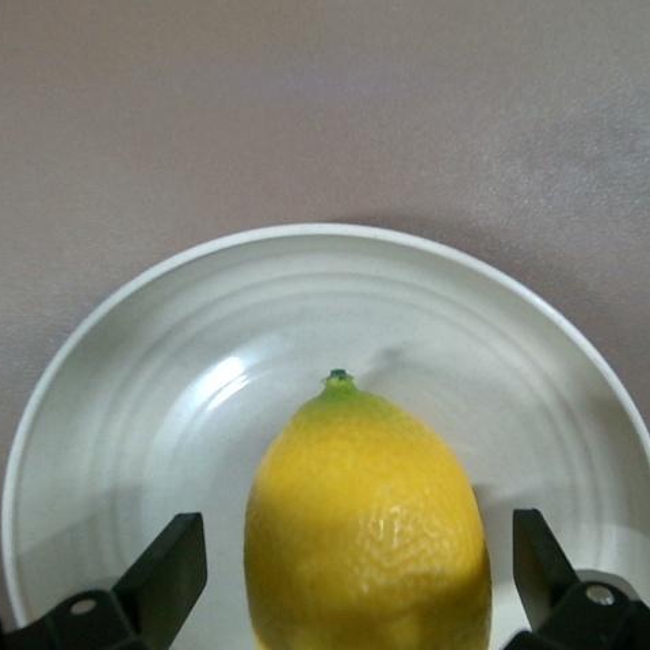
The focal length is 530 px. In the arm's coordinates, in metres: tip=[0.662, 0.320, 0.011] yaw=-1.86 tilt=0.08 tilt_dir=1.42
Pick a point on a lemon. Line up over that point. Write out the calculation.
Lemon: pixel (364, 528)
Where the gripper would land: (360, 517)
Gap right in the picture: about 0.007 m
Gap up in the picture: about 0.021 m (as if seen from straight overhead; perspective puts the point's pixel below the landing spot)
Picture right, in the arm's axes = (cos(yaw), sin(yaw)) = (cos(-1.86), sin(-1.86)) = (-0.285, -0.958)
Picture up, in the arm's axes = (-sin(yaw), cos(yaw)) = (0.958, -0.285)
Move = gap right * picture right + gap up * picture up = 0.007 * (-0.285, -0.958) + 0.021 * (0.958, -0.285) = (0.018, -0.013) m
Target = tip + move = (0.662, 0.320) + (0.018, -0.013) = (0.680, 0.307) m
Length of the move = sqrt(0.018^2 + (-0.013)^2) = 0.022 m
Lined up before the move (within 0.02 m)? 0.022 >= 0.02, so no
